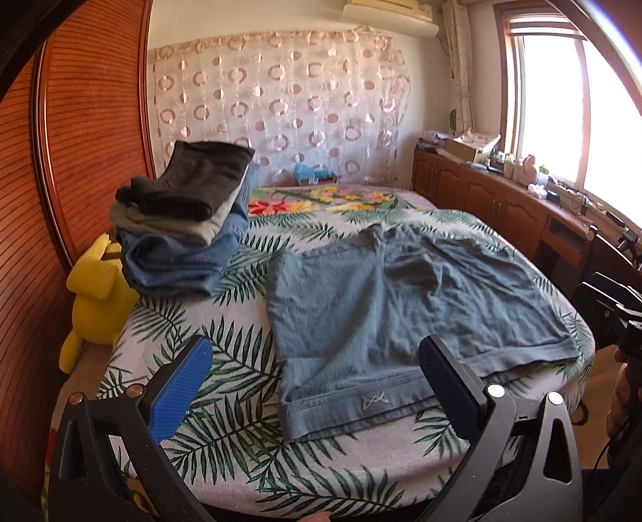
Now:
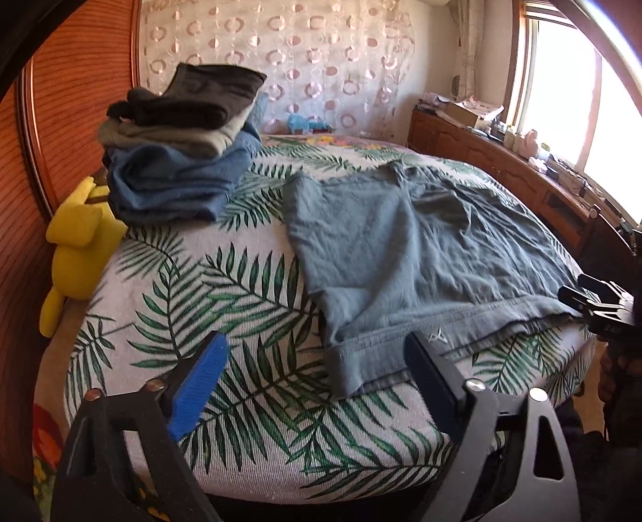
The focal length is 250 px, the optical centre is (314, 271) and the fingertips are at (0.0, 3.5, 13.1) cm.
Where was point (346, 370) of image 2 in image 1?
[291, 423]
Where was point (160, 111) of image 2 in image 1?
[159, 203]
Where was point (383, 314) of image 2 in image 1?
[329, 381]
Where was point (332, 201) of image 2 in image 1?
[310, 274]
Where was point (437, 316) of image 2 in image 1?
[383, 380]
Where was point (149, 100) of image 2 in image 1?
[150, 193]
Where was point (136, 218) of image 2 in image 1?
[146, 291]
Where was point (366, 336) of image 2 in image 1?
[311, 398]
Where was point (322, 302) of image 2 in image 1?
[282, 370]
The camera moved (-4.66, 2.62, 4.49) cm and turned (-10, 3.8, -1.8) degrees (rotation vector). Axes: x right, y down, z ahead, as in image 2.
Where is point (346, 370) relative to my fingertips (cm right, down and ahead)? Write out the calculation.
Match in image 1: (291, 423)
Lens distortion: too large to triangulate
Estimated depth ≈ 12.4 cm
Right of the camera ≈ 1.7 cm
Down from the camera ≈ 5.2 cm
From the fingertips = (right, down, depth) - fingertips = (1.7, 5.2, 12.4) - (0.0, 3.5, 13.1) = (1.7, 1.7, -0.7) cm
Is that point where the fingertips would close? maybe
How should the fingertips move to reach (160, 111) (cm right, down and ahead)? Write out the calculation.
Match in image 1: (159, 203)
Lens distortion: too large to triangulate
Estimated depth ≈ 16.4 cm
Right of the camera ≈ -14.4 cm
Down from the camera ≈ -14.9 cm
From the fingertips = (right, down, depth) - fingertips = (-14.4, -14.9, 16.4) - (0.0, 3.5, 13.1) = (-14.4, -18.4, 3.3) cm
Is that point where the fingertips would close? no
